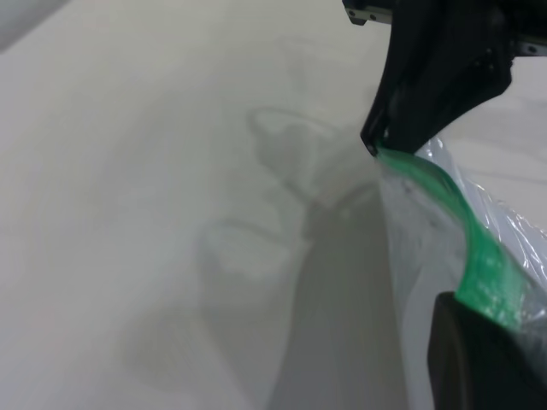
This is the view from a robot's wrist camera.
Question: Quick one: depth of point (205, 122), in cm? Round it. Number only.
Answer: 37

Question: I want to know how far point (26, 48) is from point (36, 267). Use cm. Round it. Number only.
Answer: 20

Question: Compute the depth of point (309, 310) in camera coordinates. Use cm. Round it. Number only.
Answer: 28

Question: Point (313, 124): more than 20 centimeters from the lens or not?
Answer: yes

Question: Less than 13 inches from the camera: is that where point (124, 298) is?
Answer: yes

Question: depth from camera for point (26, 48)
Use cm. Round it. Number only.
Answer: 38

